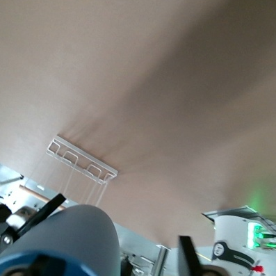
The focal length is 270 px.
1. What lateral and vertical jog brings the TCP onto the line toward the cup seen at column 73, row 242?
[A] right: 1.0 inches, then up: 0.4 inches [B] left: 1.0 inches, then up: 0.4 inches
B
